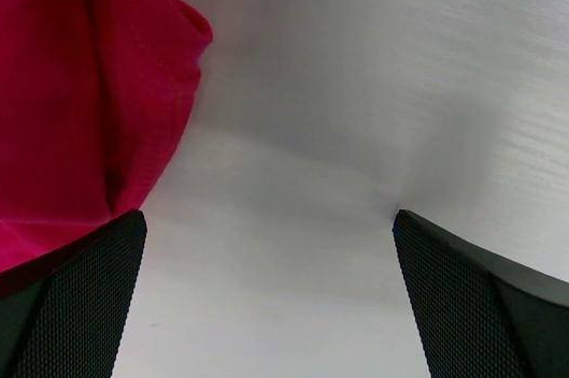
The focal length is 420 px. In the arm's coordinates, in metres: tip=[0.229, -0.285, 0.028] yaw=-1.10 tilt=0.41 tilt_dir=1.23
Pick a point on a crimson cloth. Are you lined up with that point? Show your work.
Crimson cloth: at (68, 52)
Spot straight below the gripper: (278, 201)
Offset right in the picture ≈ -0.060 m
Offset up in the picture ≈ 0.058 m
Picture right, in the arm's axes = (cos(yaw), sin(yaw)) = (cos(-1.10), sin(-1.10)) = (0.454, -0.891)
Picture up, in the arm's axes = (-sin(yaw), cos(yaw)) = (0.891, 0.454)
Move = offset right × picture right + offset up × picture up = -0.060 × (0.454, -0.891) + 0.058 × (0.891, 0.454) = (0.024, 0.080) m
Target = tip + move = (0.229, -0.285) + (0.024, 0.080) = (0.253, -0.205) m
Length of the move = √(0.024² + 0.080²) = 0.084 m
Lined up (within 0.02 m)? 0.084 ≥ 0.02, so no
